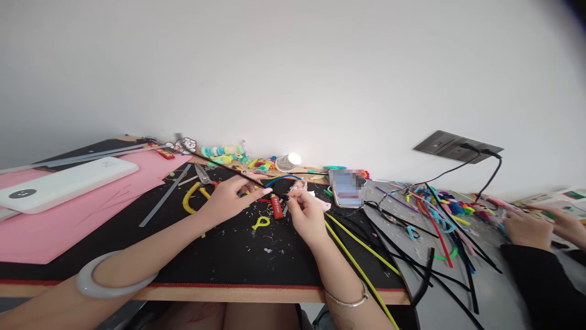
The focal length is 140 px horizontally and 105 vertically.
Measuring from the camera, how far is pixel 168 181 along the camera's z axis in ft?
1.069

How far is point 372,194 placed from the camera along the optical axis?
48.4 cm

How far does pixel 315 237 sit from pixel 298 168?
0.317 m

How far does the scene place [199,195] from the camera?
0.316 meters

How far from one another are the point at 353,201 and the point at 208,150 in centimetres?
44.8

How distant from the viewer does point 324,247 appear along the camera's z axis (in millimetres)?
231

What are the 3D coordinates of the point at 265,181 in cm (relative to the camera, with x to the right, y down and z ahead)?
(-8.0, 6.2, 41.3)

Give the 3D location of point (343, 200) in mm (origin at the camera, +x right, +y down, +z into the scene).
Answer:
(136, 127, 387)

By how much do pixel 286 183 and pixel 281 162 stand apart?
8.4 centimetres

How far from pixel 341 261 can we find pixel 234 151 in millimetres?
410

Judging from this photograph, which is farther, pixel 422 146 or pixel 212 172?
pixel 422 146

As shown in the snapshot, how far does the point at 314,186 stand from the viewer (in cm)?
44.0

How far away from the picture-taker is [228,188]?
0.231 metres

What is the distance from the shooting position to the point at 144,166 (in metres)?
0.337

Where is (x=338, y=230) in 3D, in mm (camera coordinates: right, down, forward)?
(102, 198, 328)

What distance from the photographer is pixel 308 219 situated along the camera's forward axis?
242 mm

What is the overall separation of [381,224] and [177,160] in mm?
579

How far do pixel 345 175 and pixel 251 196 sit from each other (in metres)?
0.335

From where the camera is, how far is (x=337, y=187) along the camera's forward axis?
0.428 m
